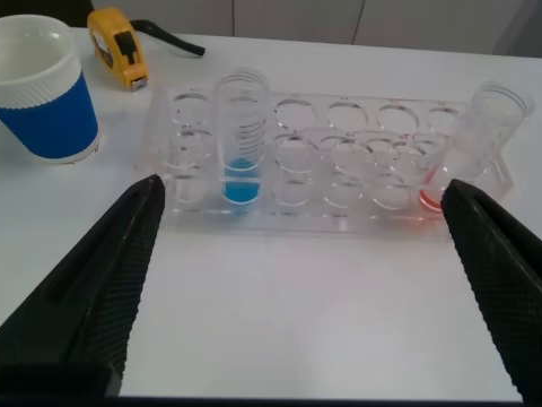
Measure how far the point at x=37, y=100 and the blue paper cup at x=27, y=84 are from each other.
=> 1.4 cm.
In this image, is the blue paper cup at x=27, y=84 over 18 cm away from the camera?
=> Yes.
What's the camera depth reading for the point at x=260, y=329?
=> 24.1 cm.
At what distance from the camera does the point at x=492, y=118 appear?
=> 20.4 cm.
Using depth, how far is the point at x=439, y=152 from the point at x=369, y=144?
=> 4.8 cm.
Check whether the distance from the camera to the point at x=92, y=210 is below 46 cm.
=> Yes.
